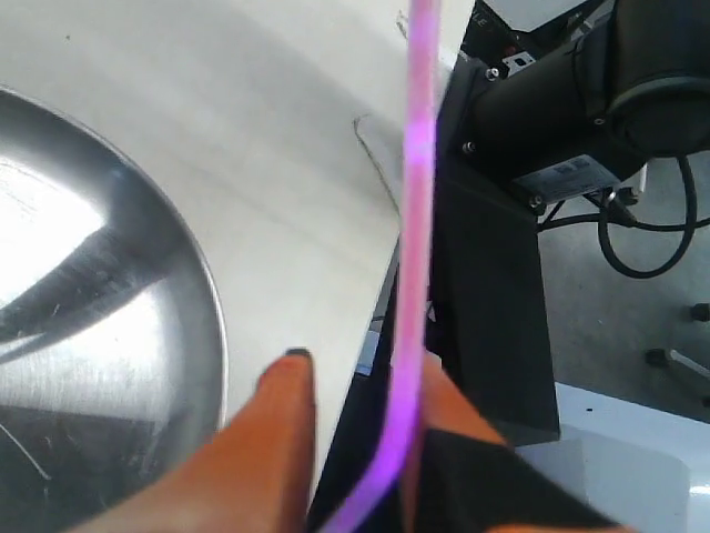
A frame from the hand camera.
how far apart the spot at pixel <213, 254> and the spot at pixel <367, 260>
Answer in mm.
Around 98 millimetres.
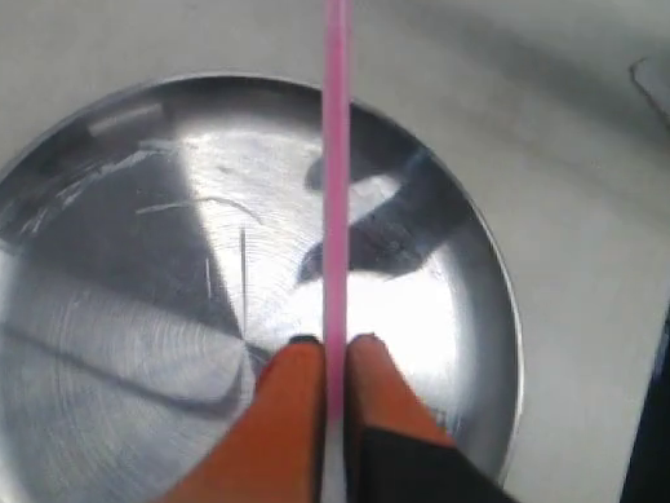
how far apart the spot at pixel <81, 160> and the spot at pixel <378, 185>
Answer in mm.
Around 139 millimetres.
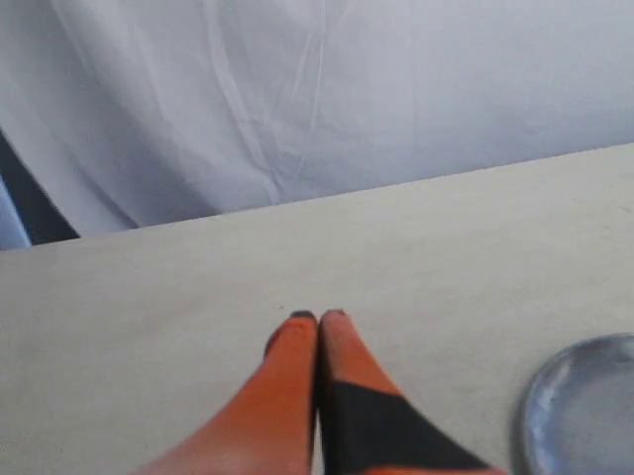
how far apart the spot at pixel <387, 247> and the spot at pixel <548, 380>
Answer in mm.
Around 230 millimetres.
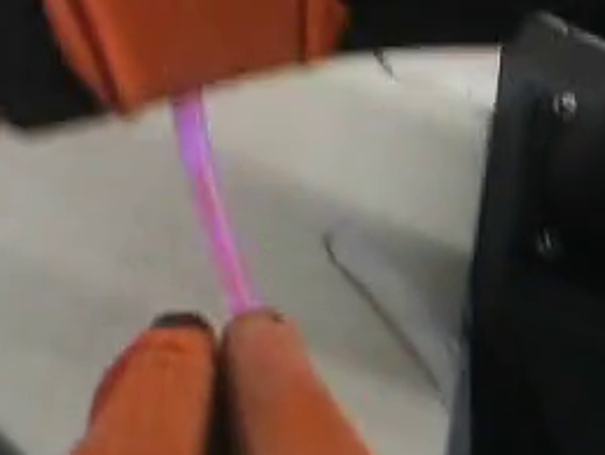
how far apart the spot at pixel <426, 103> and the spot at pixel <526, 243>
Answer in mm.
Around 77 millimetres.
